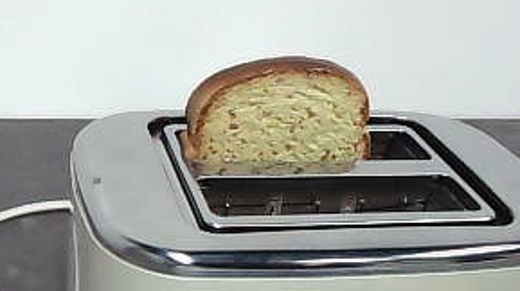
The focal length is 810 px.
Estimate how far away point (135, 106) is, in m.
0.892
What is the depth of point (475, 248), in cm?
38.0
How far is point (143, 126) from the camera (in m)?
0.453
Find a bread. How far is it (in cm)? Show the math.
Pixel: (295, 110)
Opposite edges: (185, 116), (367, 112)
Size in pixels = √((367 − 185)² + (116 − 112)²) = 182 px
Actual size ≈ 10.1 cm
Depth = focal length × actual size ÷ size in pixels = 810 × 10.1 ÷ 182 = 45.0 cm
